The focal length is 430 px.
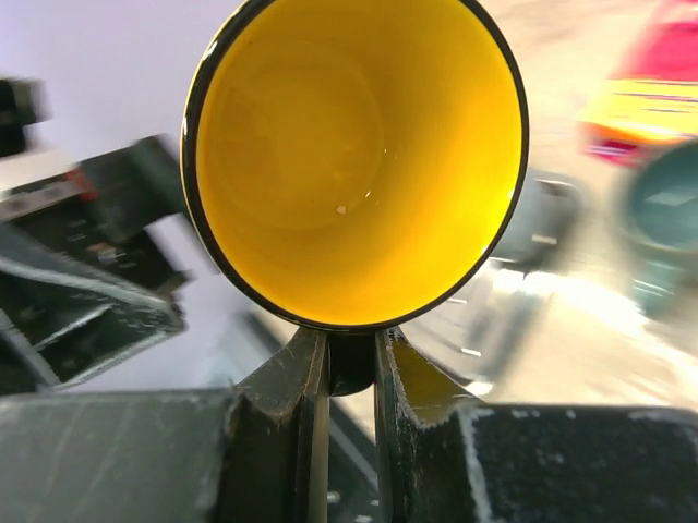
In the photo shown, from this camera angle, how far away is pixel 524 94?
0.384 ft

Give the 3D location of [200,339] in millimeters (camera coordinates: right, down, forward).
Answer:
(-280, 127, 760)

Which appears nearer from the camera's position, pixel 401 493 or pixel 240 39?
pixel 401 493

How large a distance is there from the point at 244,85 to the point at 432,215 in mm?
80

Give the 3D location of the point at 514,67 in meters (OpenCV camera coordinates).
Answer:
(0.042, -0.054, 0.114)

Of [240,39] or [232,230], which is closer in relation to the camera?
[240,39]

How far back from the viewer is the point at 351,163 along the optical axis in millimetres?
179

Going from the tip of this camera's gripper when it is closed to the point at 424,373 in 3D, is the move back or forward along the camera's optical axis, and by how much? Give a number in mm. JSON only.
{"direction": "back", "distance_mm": 61}

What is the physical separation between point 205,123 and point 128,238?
0.615ft

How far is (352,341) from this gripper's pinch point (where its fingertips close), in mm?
21

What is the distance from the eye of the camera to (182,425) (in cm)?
3.3

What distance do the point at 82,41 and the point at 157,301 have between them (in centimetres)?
49.2

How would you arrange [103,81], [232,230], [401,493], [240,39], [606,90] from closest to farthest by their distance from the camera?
1. [401,493]
2. [240,39]
3. [232,230]
4. [606,90]
5. [103,81]

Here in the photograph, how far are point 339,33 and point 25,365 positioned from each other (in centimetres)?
19.8

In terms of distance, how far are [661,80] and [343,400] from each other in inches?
19.46

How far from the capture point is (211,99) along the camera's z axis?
9.5cm

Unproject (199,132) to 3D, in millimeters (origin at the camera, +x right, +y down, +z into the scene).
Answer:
(-35, -30, 94)

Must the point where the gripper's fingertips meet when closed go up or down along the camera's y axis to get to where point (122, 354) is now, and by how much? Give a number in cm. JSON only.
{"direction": "down", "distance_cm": 2.2}

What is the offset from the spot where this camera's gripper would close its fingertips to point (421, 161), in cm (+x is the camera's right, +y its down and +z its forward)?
(2.5, -5.7, 1.0)

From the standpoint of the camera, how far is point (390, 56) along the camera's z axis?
0.458 ft

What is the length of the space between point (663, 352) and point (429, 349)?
0.759ft

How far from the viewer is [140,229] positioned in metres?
0.258

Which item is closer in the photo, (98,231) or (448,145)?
(448,145)

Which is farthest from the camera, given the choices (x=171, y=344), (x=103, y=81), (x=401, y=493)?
(x=171, y=344)

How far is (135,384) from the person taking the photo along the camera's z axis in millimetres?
720

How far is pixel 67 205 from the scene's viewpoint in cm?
23.9

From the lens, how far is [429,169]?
156mm
